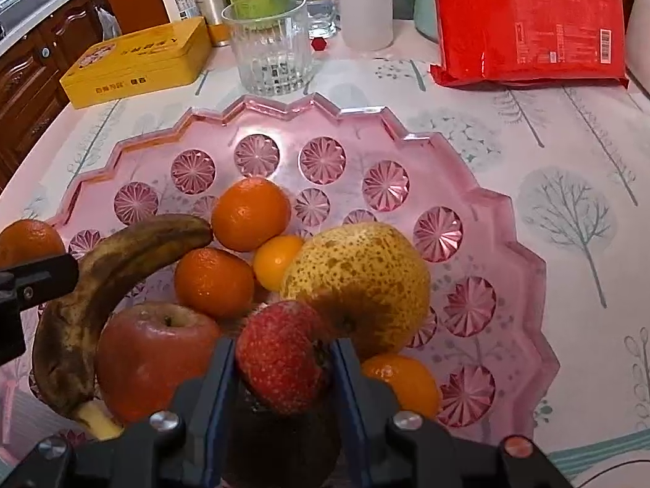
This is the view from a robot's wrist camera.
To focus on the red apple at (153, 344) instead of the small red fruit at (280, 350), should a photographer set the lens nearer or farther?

farther

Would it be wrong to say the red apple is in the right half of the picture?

yes

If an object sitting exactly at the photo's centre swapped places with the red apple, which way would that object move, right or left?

left

